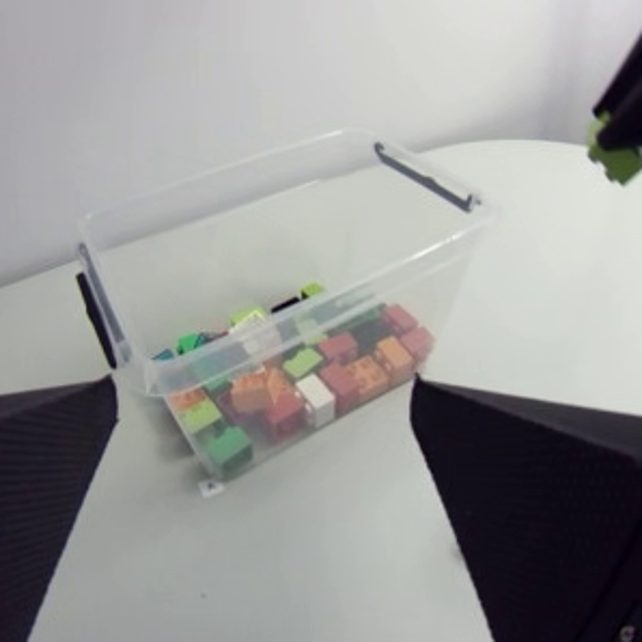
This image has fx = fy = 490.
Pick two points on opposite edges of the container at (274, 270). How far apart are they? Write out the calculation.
Real size ≈ 23.6 cm
Edges: (255, 158), (354, 413)
Size in pixels = sqrt((354 - 255)^2 + (413 - 158)^2) = 274 px
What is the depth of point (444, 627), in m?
0.251
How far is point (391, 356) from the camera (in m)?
0.377
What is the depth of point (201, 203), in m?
0.407
